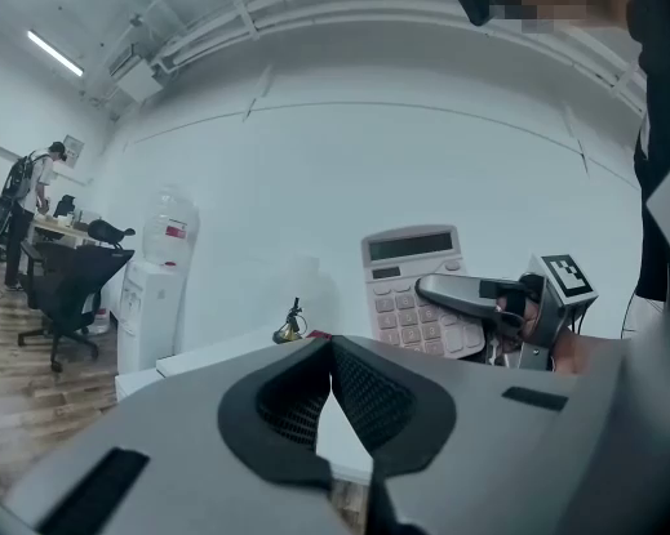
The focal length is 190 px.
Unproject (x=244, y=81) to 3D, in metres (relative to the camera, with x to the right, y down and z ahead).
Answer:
(-0.840, -1.735, 1.240)

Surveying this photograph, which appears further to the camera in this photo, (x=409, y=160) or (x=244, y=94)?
(x=244, y=94)

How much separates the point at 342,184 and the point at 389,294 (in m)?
0.89

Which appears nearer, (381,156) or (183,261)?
(381,156)

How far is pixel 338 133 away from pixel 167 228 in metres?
1.19

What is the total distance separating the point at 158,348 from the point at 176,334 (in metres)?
0.16

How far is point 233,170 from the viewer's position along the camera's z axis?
1119 mm

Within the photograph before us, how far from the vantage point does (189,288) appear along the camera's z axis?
1089mm

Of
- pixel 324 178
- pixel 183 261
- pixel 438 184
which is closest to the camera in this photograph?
pixel 438 184

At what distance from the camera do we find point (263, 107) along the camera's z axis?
1.14 m

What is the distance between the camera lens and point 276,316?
37.83 inches

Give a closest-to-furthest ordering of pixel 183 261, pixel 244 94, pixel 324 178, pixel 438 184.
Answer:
pixel 438 184 < pixel 324 178 < pixel 183 261 < pixel 244 94

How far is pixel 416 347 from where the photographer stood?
0.19m

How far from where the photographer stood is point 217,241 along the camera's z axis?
42.51 inches

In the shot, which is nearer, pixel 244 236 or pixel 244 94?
pixel 244 236

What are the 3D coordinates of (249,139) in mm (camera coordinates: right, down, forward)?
(-598, -894, 1124)

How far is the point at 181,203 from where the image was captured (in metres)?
1.01

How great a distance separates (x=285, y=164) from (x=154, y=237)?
0.93 metres

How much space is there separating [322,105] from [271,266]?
111.4cm

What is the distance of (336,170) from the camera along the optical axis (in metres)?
0.98

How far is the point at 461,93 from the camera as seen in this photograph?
0.87 meters

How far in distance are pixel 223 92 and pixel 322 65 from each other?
1.01m

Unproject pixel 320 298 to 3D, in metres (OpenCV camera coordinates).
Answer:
(-0.067, 0.149, 0.930)
